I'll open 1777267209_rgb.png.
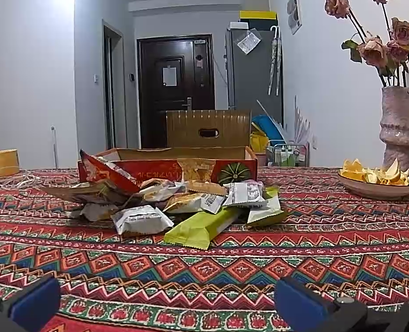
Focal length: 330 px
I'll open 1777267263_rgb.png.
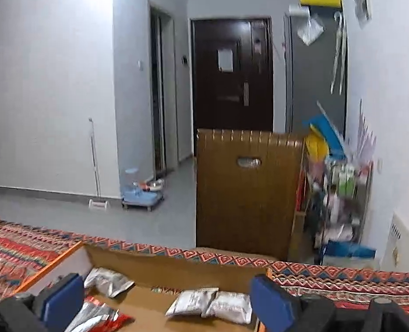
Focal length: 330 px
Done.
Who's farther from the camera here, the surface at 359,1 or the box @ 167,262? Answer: the surface at 359,1
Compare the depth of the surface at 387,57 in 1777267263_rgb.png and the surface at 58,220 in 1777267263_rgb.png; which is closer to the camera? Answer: the surface at 387,57 in 1777267263_rgb.png
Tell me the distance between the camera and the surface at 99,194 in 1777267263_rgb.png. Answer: 300.8 cm.
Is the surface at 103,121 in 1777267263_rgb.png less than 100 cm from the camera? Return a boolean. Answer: False
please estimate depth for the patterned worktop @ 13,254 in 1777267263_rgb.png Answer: The patterned worktop @ 13,254 in 1777267263_rgb.png sits about 60.5 cm away.
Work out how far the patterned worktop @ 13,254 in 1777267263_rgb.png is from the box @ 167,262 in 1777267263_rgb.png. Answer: Close to 37.1 cm.
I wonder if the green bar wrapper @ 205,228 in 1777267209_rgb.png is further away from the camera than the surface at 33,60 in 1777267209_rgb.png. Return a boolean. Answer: False
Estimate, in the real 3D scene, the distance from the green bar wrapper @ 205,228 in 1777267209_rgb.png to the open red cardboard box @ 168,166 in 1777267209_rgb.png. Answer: About 21.3 cm.
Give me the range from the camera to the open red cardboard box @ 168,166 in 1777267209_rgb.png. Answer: Around 57.0 cm.
